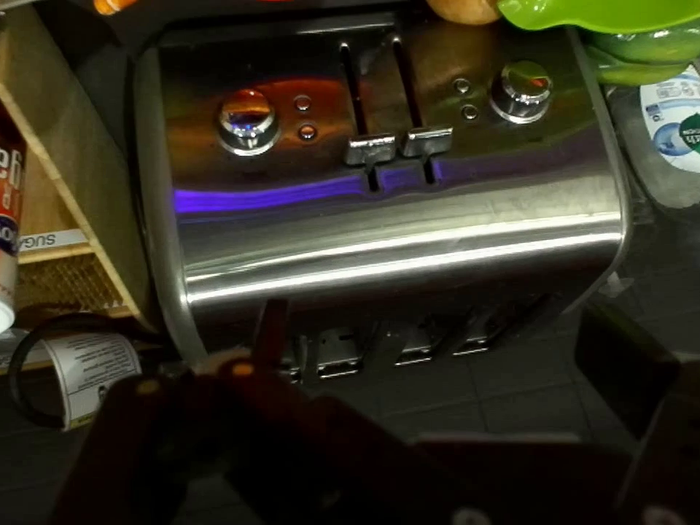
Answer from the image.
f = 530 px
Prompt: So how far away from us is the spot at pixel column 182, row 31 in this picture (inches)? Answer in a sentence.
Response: From the lens, the spot at pixel column 182, row 31 is about 12.6in away.

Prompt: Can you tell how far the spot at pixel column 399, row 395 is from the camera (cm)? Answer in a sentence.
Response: From the viewpoint of this photo, the spot at pixel column 399, row 395 is 51.4cm away.

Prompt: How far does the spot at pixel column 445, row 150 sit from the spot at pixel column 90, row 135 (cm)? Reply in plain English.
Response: Straight-line distance, the spot at pixel column 90, row 135 to the spot at pixel column 445, row 150: 24.4cm.

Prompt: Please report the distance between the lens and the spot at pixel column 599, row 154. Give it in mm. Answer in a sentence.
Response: In this image, the depth of the spot at pixel column 599, row 154 is roughly 328mm.

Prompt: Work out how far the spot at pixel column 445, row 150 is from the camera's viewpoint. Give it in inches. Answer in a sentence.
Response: The spot at pixel column 445, row 150 sits 12.1in from the camera.

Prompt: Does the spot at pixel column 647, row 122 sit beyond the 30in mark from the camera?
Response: Nope.

